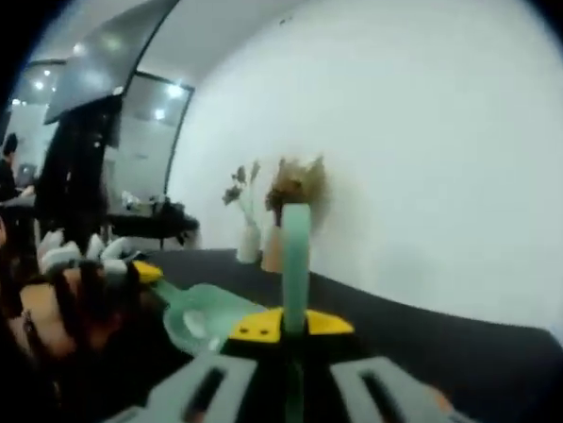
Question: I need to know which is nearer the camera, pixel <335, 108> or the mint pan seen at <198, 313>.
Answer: The mint pan seen at <198, 313>

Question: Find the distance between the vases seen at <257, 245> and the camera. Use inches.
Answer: 24.9 inches

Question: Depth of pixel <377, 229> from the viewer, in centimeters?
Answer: 48.8 centimeters

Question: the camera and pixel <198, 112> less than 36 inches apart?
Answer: No

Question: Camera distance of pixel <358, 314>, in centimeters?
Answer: 35.3 centimeters

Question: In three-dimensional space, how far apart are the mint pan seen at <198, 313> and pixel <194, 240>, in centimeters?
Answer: 121.4 centimeters

